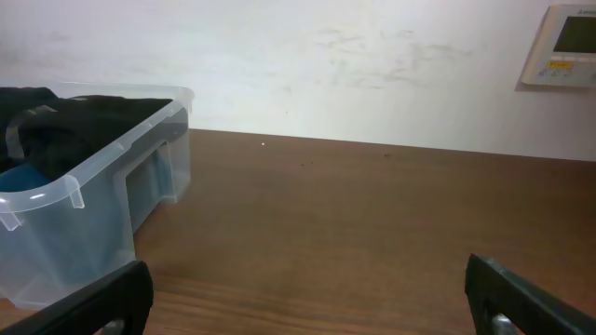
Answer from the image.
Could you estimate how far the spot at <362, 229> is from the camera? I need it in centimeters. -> 38.4 cm
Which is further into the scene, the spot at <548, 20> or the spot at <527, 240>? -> the spot at <548, 20>
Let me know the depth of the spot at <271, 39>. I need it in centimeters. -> 54.7 cm
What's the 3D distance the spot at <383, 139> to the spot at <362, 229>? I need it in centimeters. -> 28.3 cm
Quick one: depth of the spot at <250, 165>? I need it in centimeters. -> 52.2 cm
